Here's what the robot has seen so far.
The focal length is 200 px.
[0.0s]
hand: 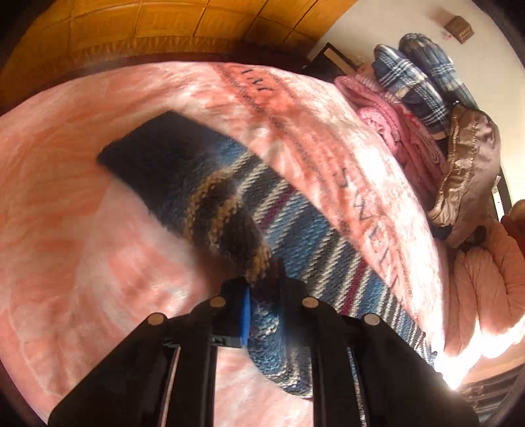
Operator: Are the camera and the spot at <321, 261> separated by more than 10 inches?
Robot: No
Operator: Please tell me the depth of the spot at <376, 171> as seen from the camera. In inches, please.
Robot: 12.6 inches
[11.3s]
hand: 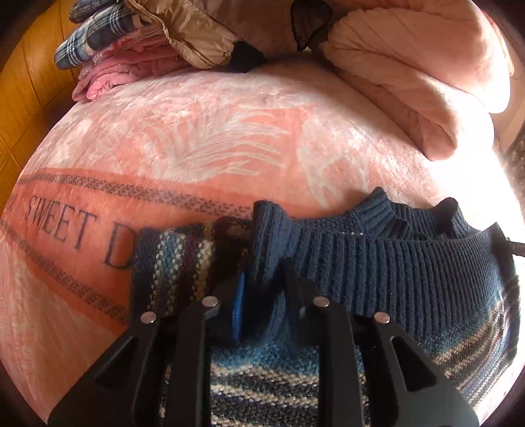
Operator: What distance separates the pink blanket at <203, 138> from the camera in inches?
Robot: 8.1 inches
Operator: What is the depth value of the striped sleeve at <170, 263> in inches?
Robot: 4.5 inches
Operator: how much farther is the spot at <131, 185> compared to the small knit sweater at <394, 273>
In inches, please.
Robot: 1.9 inches
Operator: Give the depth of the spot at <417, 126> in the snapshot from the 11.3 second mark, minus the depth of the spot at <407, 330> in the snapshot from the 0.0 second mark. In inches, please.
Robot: 1.7 inches
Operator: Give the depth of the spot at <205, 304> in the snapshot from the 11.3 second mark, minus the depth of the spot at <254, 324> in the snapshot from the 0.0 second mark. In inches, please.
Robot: -1.2 inches
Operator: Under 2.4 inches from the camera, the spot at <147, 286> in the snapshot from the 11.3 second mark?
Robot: No
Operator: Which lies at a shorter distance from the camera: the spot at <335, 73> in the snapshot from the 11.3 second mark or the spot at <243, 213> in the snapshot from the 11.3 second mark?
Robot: The spot at <243, 213> in the snapshot from the 11.3 second mark
